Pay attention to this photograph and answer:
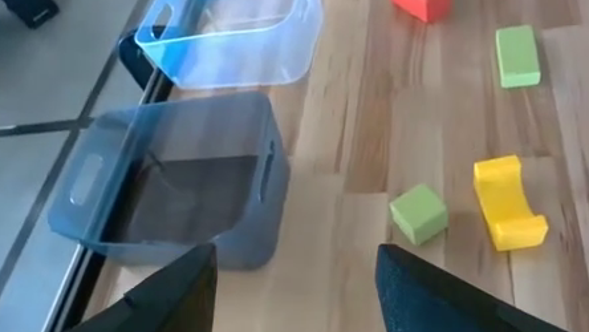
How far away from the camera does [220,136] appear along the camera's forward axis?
1.403ft

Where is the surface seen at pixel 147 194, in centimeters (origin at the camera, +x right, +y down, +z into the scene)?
(-15.9, 3.1, 45.5)

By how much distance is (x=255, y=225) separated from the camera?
327 millimetres

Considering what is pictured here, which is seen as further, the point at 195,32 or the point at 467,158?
the point at 195,32

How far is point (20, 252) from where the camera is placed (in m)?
1.855

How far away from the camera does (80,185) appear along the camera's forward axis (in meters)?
0.403

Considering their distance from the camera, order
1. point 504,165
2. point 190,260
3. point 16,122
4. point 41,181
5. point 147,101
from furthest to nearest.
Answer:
point 16,122
point 41,181
point 147,101
point 504,165
point 190,260

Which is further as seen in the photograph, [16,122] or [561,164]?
[16,122]

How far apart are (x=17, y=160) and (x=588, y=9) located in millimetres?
2629

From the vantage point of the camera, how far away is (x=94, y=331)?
5.9 cm

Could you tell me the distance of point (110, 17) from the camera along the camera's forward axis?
2.959m

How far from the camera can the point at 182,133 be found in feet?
1.436

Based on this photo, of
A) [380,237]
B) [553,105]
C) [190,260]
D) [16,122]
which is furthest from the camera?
[16,122]

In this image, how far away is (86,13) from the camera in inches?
122.44

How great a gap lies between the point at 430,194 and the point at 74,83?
108.89 inches

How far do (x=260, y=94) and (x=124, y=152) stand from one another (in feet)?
0.602

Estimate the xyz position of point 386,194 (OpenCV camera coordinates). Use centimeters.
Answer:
(7.8, 2.5, 37.3)

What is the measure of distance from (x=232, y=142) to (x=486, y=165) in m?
0.229

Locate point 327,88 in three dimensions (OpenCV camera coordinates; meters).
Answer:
(0.034, -0.082, 0.469)

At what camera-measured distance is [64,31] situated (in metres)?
3.071

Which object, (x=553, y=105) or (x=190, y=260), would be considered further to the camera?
(x=553, y=105)

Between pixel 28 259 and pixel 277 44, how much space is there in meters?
1.886

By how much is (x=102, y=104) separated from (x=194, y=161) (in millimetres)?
2173
